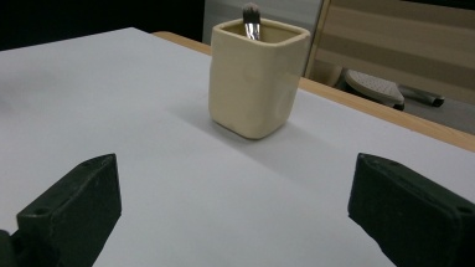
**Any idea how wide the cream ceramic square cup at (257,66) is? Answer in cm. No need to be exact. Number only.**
9

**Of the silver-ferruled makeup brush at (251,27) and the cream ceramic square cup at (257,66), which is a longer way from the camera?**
silver-ferruled makeup brush

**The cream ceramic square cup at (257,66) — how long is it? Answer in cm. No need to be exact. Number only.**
13

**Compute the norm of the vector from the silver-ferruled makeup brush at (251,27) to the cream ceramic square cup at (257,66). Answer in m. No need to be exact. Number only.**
0.08

